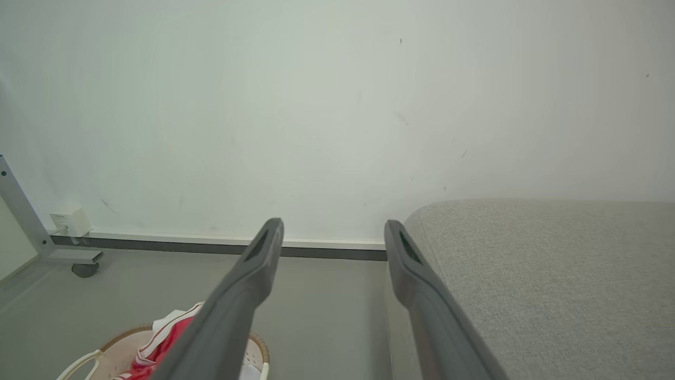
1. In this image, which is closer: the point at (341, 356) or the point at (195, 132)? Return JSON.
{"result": "point at (341, 356)"}
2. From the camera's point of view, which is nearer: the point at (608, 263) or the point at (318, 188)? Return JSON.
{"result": "point at (608, 263)"}
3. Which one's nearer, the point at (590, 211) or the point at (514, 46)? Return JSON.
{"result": "point at (590, 211)"}
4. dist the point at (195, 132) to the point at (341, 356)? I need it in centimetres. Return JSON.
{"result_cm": 65.7}
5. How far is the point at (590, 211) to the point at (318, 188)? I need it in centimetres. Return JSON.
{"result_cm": 56.1}
